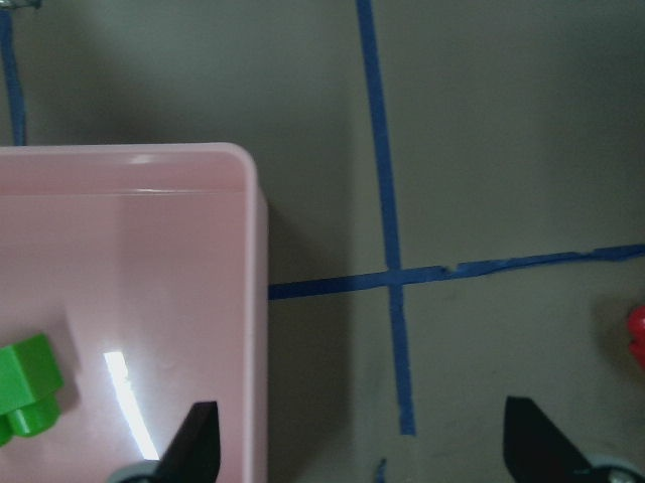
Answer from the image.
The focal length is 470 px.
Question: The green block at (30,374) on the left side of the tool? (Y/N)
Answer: Y

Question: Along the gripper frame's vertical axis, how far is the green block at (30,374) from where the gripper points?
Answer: down 35 mm

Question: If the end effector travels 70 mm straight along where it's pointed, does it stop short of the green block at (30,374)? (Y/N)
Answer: Y

